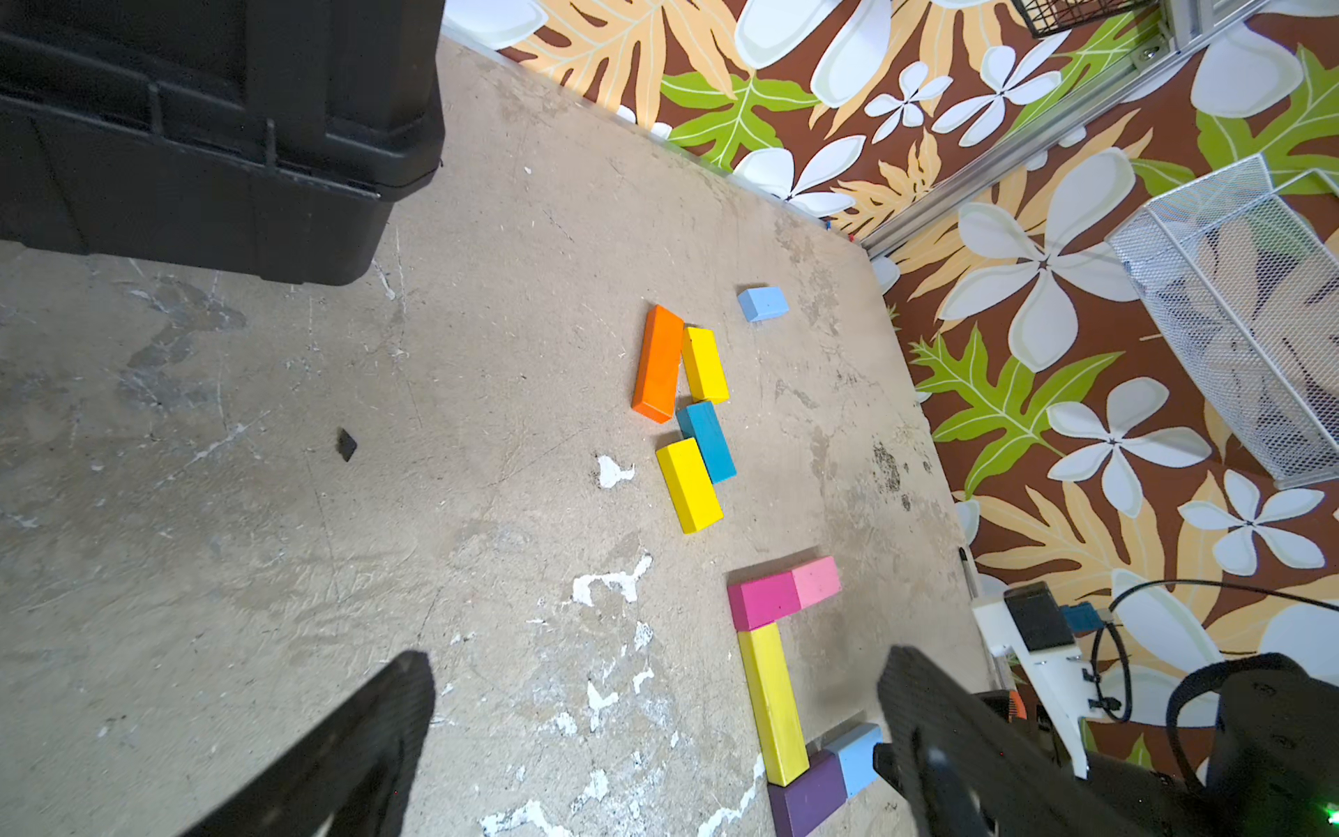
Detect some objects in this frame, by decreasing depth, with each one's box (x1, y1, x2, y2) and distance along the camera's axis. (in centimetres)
blue block: [739, 287, 789, 322]; 47.3 cm
yellow block: [682, 327, 729, 404]; 38.7 cm
pink block: [790, 556, 842, 609]; 38.5 cm
blue block: [677, 401, 737, 484]; 36.3 cm
orange block: [632, 305, 684, 423]; 34.6 cm
pink block: [727, 572, 801, 631]; 34.0 cm
yellow block: [656, 439, 723, 534]; 33.5 cm
yellow block: [738, 622, 809, 786]; 31.2 cm
purple block: [768, 751, 847, 837]; 30.4 cm
blue block: [1060, 602, 1102, 637]; 28.2 cm
black plastic case: [0, 0, 444, 285]; 15.2 cm

